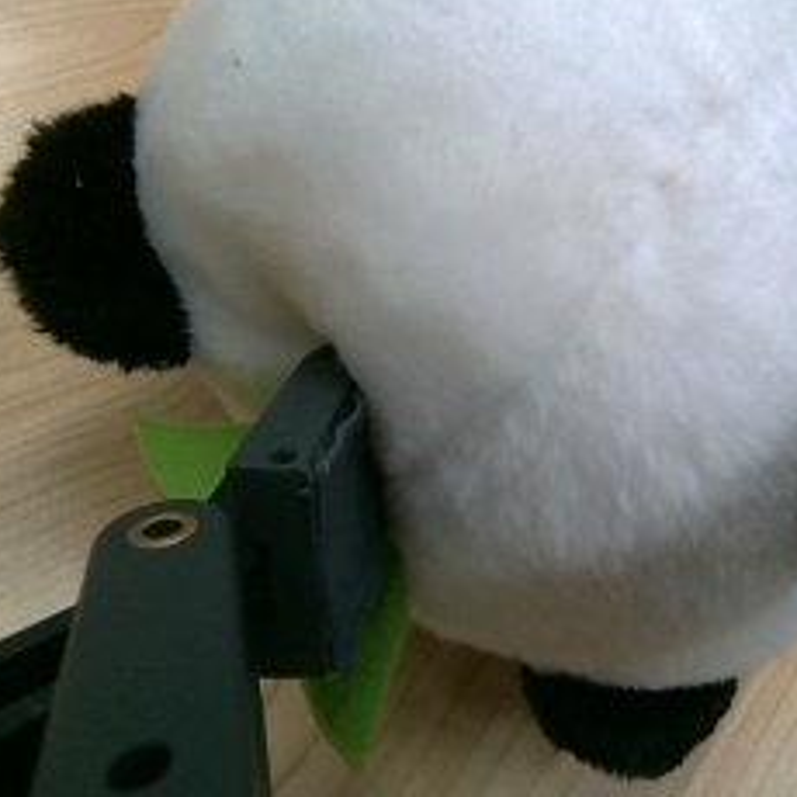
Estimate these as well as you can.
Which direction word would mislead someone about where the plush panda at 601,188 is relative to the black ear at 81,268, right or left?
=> Left
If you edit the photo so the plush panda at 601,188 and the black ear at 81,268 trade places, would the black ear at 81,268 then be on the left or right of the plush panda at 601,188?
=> Right
